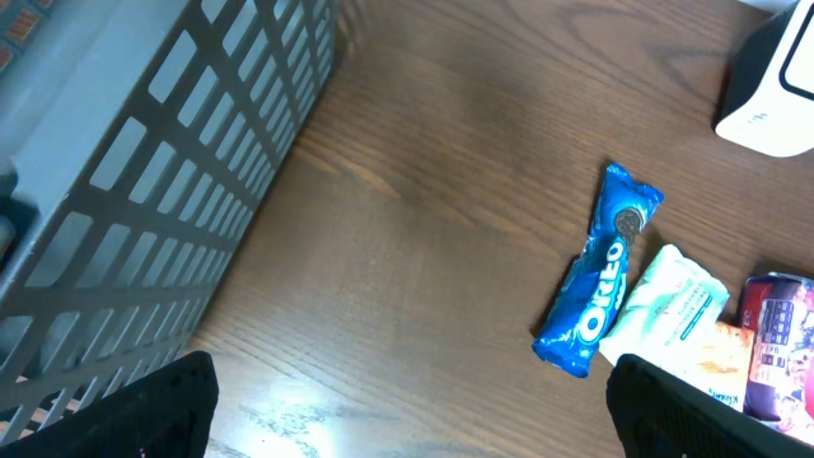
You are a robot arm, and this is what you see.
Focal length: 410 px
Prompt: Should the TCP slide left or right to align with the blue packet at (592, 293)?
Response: right

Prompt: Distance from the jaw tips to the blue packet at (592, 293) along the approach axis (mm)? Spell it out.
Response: two hundred fourteen millimetres

